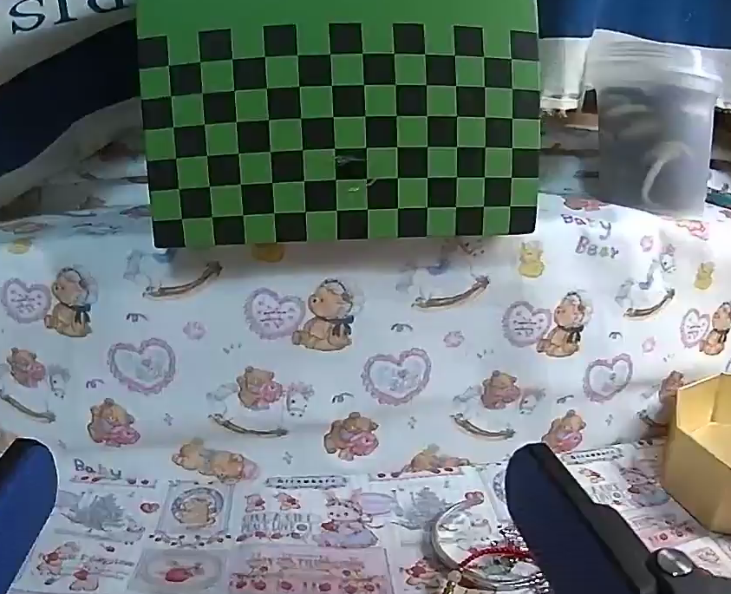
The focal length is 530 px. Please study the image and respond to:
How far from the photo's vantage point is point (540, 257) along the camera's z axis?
0.26m

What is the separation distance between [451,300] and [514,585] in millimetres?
142

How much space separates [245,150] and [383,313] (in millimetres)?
105

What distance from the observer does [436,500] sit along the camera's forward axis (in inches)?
10.55

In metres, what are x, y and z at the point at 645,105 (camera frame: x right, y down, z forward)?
(0.173, -0.111, 0.274)

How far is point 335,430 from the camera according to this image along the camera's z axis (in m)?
0.28

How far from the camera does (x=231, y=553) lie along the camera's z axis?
22.1 cm

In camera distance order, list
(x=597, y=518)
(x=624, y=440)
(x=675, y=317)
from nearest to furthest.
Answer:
(x=597, y=518), (x=675, y=317), (x=624, y=440)

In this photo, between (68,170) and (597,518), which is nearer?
(597,518)

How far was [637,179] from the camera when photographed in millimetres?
294

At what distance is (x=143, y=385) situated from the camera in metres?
0.26

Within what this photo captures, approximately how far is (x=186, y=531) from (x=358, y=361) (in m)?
0.12

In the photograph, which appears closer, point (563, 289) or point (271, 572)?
point (271, 572)

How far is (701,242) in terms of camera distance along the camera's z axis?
275 millimetres

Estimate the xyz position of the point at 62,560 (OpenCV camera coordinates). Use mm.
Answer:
(-138, 128, 199)

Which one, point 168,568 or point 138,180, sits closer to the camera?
point 168,568

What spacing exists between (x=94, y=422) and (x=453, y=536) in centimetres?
19.9

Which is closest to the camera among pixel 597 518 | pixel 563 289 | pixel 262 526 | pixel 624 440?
pixel 597 518

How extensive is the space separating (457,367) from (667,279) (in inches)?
5.57

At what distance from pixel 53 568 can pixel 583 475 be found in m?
0.28

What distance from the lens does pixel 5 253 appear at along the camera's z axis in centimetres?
22.7

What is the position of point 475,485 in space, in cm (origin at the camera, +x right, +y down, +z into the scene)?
(6.4, 10.3, 27.9)

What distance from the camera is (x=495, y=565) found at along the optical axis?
22.1 centimetres
